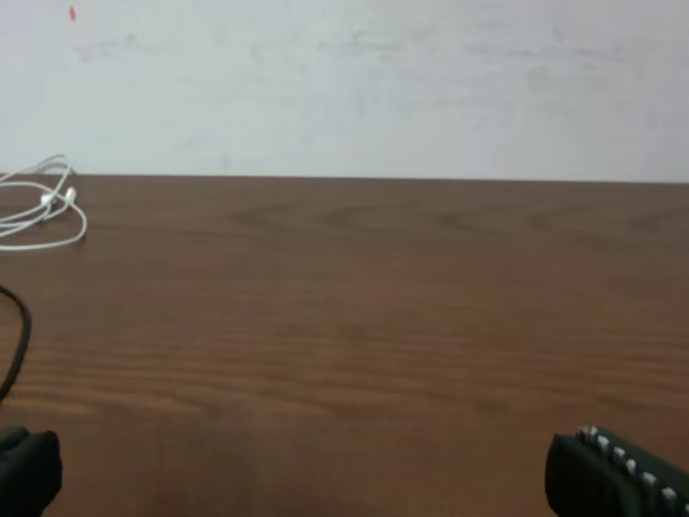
Estimate the real-world distance between the spot at column 571, row 72 and the spot at column 388, row 511. Round it.

about 19 inches

What depth does the camera see the spot at column 94, row 377 at? Round it.

about 13 inches

Give me the direct distance from the spot at column 546, row 435 to the spot at column 188, row 42. Round it.

about 18 inches

Distance of the spot at column 330, row 151 from the lens? Round it.

about 24 inches

Let me check the distance from the spot at column 330, row 151 to the spot at column 72, row 479. Round it.

about 17 inches

What distance separates the spot at column 546, row 435 from the camera? Round it.

about 12 inches

Along the viewing direction, how far away is the spot at column 388, row 511? Round it.

about 11 inches

Depth reading at the spot at column 188, row 42? Round it.

about 21 inches

